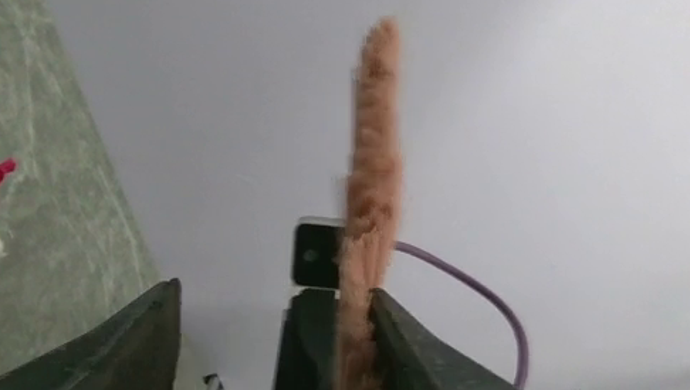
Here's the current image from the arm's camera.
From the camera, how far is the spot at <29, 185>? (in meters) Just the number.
0.517
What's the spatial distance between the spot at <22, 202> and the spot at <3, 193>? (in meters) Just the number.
0.025
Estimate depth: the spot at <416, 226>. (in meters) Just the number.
0.777
